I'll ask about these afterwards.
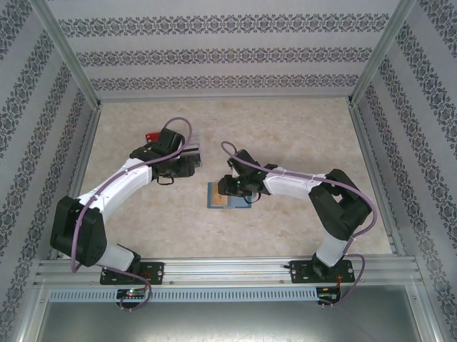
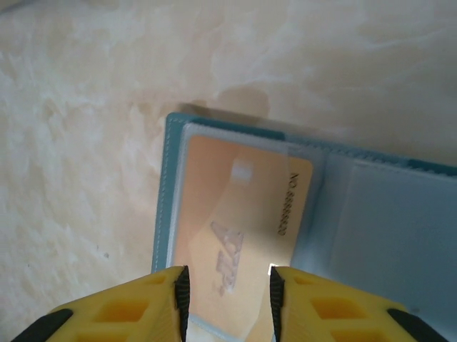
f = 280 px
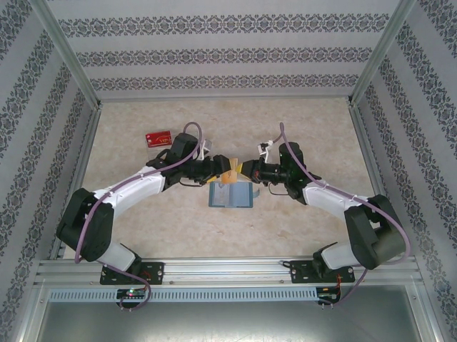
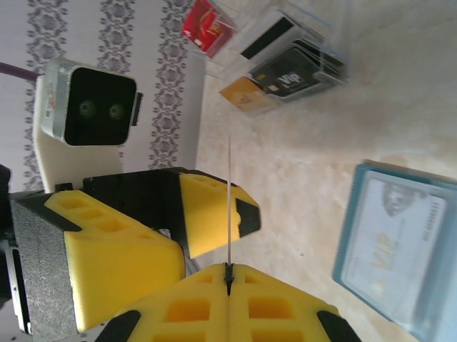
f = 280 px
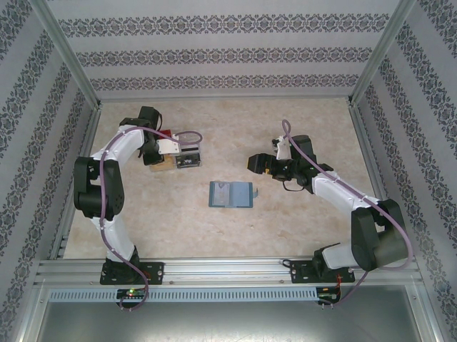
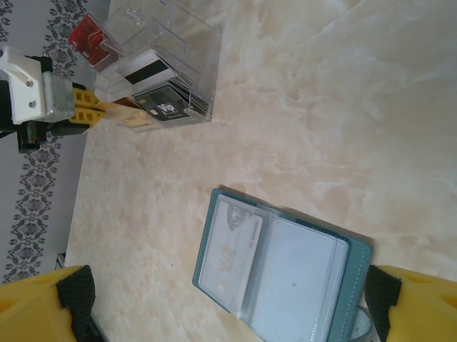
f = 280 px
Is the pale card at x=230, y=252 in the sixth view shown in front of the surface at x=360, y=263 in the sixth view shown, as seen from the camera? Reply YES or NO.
NO

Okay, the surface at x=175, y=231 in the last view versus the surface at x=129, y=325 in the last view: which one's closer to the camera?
the surface at x=175, y=231 in the last view

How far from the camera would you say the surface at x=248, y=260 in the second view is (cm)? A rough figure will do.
~12 cm

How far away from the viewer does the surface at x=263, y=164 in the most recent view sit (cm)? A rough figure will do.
~25 cm

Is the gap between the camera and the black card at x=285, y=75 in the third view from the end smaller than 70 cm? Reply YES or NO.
YES

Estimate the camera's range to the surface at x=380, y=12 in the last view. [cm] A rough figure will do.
~19 cm

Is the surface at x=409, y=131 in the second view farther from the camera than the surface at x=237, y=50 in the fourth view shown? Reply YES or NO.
NO

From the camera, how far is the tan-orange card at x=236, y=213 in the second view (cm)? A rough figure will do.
~12 cm

